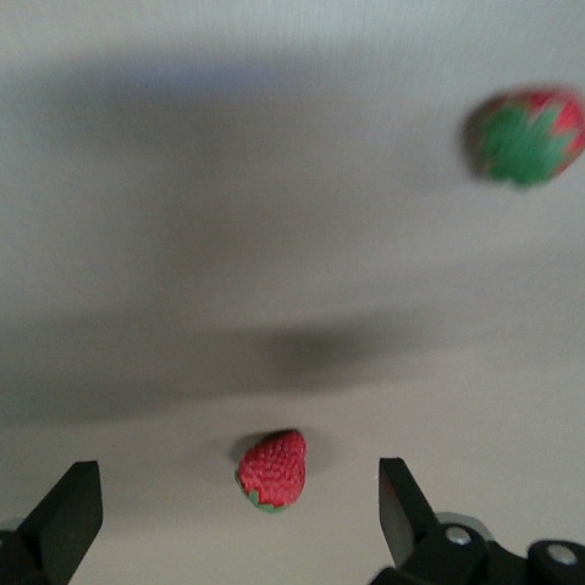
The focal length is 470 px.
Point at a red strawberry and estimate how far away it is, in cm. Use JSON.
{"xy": [272, 470], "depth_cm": 21.8}
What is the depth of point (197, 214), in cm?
18.0
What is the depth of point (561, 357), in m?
0.211
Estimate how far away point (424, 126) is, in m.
0.165
